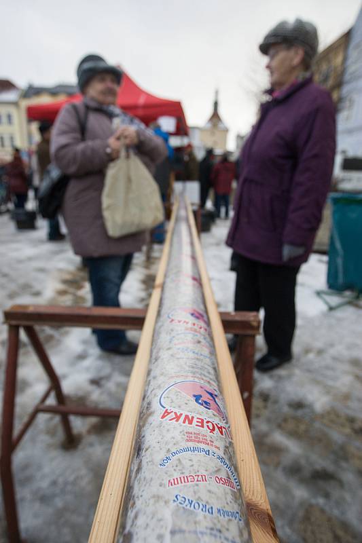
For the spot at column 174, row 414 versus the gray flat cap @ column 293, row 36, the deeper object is the gray flat cap @ column 293, row 36.
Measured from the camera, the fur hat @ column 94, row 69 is 180 cm away.
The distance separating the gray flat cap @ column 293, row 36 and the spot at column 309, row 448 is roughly 194 cm.
